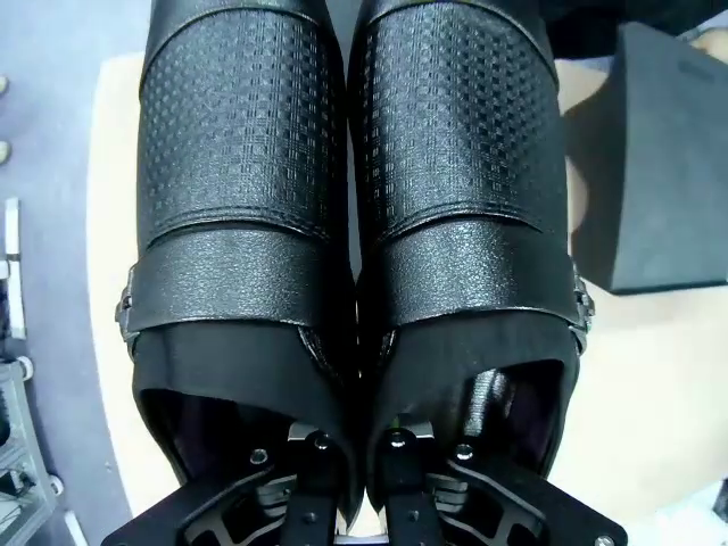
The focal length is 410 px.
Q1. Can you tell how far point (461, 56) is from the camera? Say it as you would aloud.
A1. Eleven centimetres

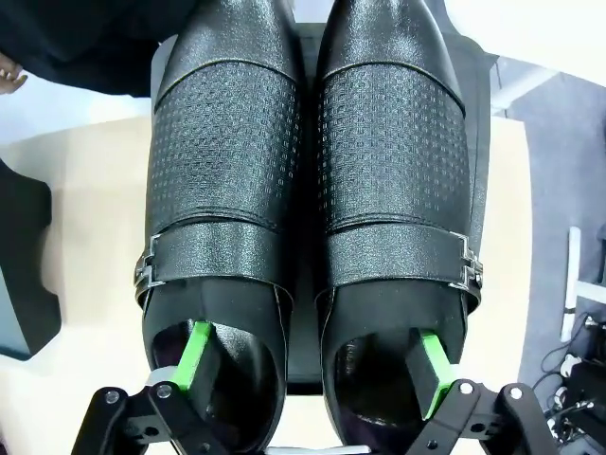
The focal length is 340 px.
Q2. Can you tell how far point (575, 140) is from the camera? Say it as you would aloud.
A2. One hundred four centimetres

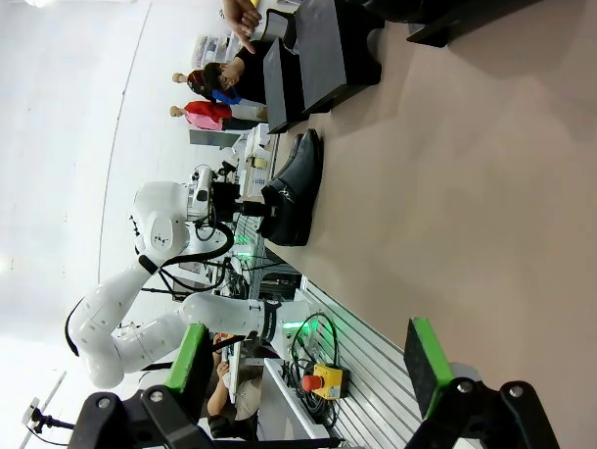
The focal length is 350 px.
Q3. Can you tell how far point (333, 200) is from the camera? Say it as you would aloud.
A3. Sixty-nine centimetres

